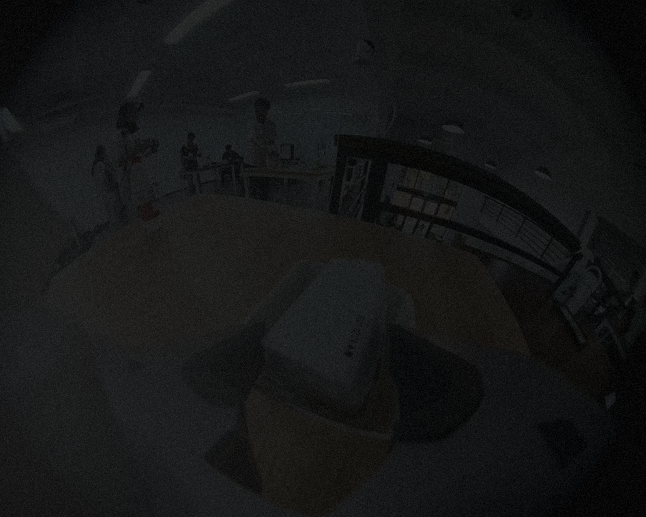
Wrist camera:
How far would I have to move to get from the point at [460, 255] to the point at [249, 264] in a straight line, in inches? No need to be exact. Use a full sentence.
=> The Euclidean distance from the point at [460, 255] to the point at [249, 264] measures 21 inches.
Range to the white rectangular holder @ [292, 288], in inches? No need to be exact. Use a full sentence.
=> The white rectangular holder @ [292, 288] has a depth from the camera of 5 inches.
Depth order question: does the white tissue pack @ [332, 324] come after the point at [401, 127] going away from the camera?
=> No
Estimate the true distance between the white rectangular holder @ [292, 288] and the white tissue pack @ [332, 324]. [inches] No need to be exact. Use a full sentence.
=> The distance from the white rectangular holder @ [292, 288] to the white tissue pack @ [332, 324] is 3 inches.
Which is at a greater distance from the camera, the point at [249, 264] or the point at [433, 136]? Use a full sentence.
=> In terms of distance to the camera, between the point at [249, 264] and the point at [433, 136] the larger belongs to the point at [433, 136].
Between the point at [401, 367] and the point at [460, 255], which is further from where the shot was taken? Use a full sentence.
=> Out of the point at [460, 255] and the point at [401, 367], the one further from the camera is the point at [460, 255].
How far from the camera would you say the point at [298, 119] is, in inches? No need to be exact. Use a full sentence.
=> In this image, the depth of the point at [298, 119] is roughly 150 inches.
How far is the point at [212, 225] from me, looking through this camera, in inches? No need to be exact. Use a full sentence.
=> Relative to the camera, the point at [212, 225] sits at a depth of 14 inches.
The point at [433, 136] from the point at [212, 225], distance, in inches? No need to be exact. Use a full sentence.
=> The point at [212, 225] lies at a distance from the point at [433, 136] of about 260 inches.
